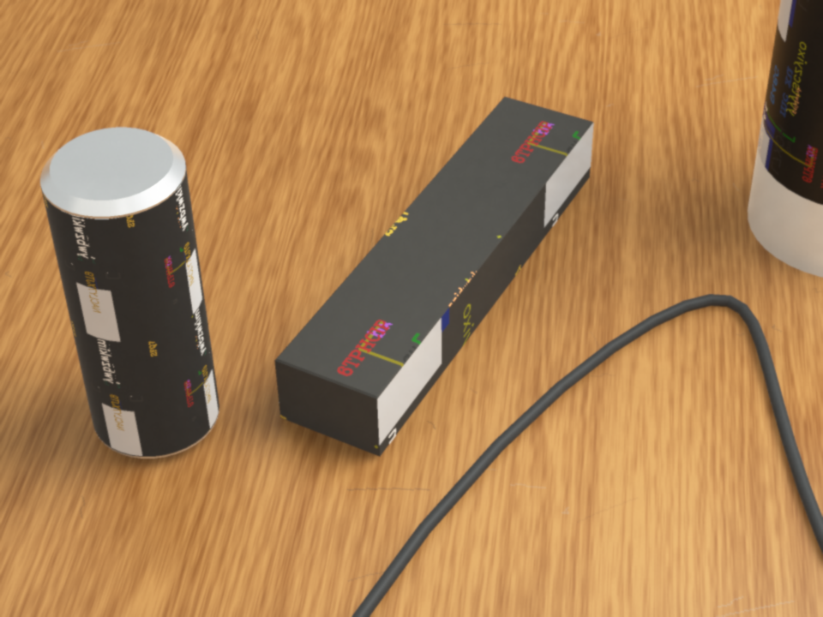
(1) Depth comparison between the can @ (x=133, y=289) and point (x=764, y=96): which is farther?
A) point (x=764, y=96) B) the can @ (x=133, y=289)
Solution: A)
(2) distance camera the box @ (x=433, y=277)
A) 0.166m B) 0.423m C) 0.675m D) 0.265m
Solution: C)
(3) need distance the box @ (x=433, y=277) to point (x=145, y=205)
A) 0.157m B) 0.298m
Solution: A)
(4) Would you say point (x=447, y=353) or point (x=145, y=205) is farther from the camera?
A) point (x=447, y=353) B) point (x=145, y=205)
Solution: A)
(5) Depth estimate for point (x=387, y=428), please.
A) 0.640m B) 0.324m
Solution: A)
